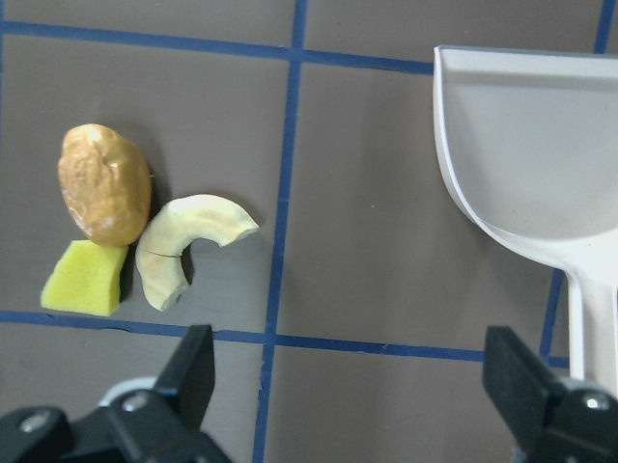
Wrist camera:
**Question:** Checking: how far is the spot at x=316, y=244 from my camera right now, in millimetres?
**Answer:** 369

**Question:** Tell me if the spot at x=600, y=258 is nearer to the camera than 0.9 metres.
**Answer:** yes

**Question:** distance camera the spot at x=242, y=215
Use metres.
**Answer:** 0.342

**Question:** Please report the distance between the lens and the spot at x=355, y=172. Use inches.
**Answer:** 14.3

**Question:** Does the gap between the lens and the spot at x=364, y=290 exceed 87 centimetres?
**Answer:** no

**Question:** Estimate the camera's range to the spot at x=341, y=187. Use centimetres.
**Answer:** 36.4

